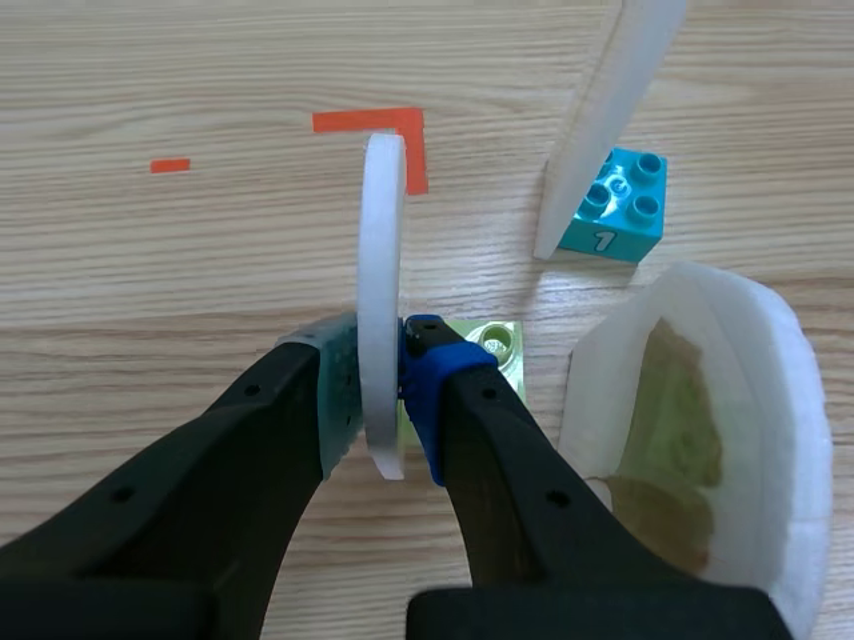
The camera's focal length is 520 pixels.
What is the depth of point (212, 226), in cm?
18.7
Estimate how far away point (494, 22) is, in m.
0.223
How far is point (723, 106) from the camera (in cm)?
21.0
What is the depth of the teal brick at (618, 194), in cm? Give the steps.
Physical size ≈ 3.6 cm
Opposite edges: (606, 256), (627, 151)
Size in the image = √((627 − 606)² + (256 − 151)²) = 107 px
Depth = focal length × physical size ÷ size in the image = 520 × 3.6 ÷ 107 = 17.5 cm
